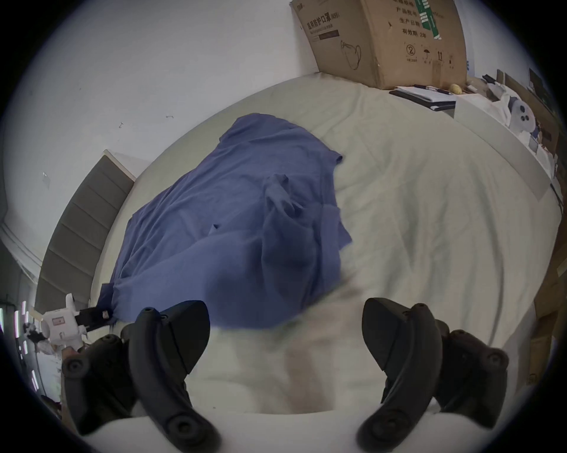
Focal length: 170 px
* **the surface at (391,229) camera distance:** 15.0 cm.
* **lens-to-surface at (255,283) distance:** 16.2 cm.
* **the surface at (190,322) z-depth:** 8.5 cm.
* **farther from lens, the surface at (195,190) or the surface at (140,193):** The surface at (140,193).
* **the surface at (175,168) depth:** 49.6 cm.
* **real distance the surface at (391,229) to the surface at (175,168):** 63.8 cm.
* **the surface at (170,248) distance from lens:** 25.2 cm.
